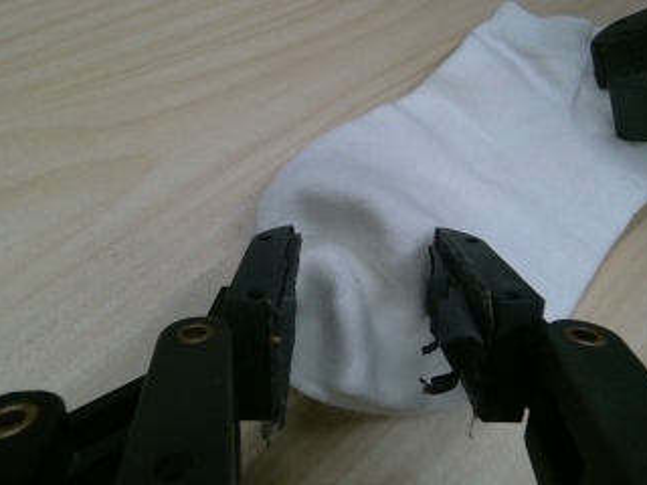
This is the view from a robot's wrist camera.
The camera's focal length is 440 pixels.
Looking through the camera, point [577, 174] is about 14.6 centimetres away.
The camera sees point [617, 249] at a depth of 14.2 centimetres.
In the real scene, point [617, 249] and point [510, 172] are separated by 4.5 centimetres, point to point.
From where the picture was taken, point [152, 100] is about 13.8 centimetres away.
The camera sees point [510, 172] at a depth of 13.9 centimetres.
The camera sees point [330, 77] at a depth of 15.8 centimetres.
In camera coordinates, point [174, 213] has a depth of 12.1 centimetres.
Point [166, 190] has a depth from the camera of 12.4 centimetres.
